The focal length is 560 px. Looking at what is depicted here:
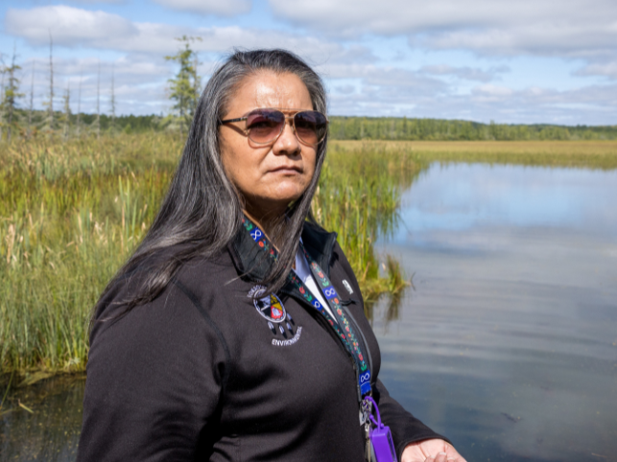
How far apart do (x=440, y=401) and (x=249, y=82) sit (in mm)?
3749

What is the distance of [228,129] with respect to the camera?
61.0 inches

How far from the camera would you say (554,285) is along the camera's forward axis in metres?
8.38

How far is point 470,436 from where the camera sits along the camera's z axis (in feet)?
13.4

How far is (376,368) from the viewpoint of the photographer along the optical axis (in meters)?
1.74

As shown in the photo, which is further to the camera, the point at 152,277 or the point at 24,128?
the point at 24,128

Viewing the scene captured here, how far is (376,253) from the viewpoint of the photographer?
946cm

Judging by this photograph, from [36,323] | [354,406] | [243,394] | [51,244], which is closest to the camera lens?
[243,394]

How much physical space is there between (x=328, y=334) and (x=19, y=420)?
3238mm

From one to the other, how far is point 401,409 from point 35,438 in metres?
2.85

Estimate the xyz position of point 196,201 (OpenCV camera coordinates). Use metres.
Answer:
(-0.30, -0.08, 1.49)

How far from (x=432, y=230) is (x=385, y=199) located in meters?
1.36

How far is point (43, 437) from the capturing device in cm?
362

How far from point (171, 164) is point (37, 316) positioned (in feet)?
22.7

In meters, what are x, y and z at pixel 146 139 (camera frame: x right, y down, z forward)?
(-4.04, -2.29, 13.61)

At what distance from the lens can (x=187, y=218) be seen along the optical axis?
147cm

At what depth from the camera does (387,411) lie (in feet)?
5.99

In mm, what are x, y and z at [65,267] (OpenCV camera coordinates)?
(-2054, 312, 4593)

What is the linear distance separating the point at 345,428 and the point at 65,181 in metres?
7.97

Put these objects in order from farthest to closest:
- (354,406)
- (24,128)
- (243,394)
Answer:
(24,128)
(354,406)
(243,394)

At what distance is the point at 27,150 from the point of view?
980cm

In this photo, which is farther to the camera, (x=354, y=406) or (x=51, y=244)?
(x=51, y=244)

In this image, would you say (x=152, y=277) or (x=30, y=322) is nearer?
(x=152, y=277)
